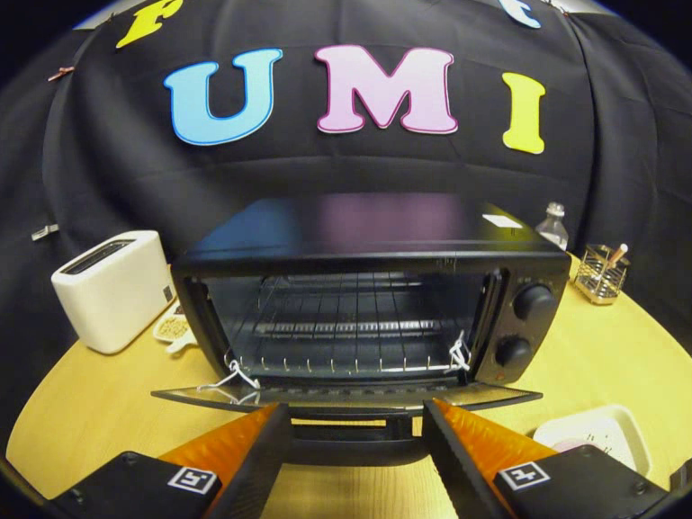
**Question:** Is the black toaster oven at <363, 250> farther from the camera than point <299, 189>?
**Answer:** no

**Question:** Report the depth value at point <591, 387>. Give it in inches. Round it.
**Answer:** 9

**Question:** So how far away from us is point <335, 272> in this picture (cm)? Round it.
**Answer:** 21

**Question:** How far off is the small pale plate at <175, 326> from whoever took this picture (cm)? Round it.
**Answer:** 40

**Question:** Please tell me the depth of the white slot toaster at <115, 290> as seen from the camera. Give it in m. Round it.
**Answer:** 0.36

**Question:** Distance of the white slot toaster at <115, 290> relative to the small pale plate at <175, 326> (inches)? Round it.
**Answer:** 5

